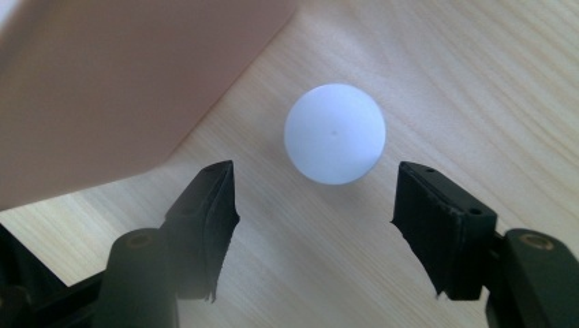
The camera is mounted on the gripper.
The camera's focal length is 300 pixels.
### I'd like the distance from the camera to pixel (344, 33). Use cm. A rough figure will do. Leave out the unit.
16

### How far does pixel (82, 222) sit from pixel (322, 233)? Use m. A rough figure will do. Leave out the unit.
0.16

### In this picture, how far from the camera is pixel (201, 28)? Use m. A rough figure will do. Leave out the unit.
0.10

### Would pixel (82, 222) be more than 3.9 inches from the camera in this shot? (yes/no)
Yes.

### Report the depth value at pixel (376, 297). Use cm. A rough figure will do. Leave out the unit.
18

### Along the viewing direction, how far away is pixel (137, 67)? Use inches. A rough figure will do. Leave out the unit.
3

